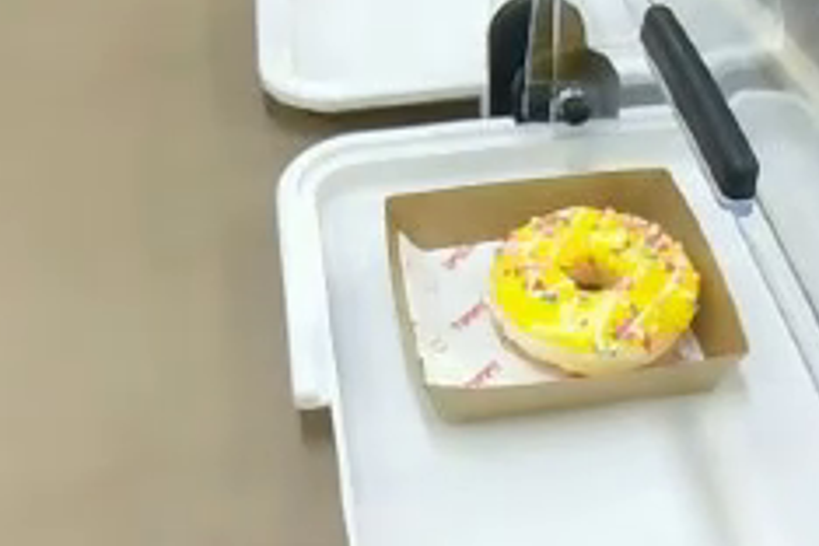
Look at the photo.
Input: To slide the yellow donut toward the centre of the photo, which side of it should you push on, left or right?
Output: right
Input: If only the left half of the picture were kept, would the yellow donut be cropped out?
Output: yes
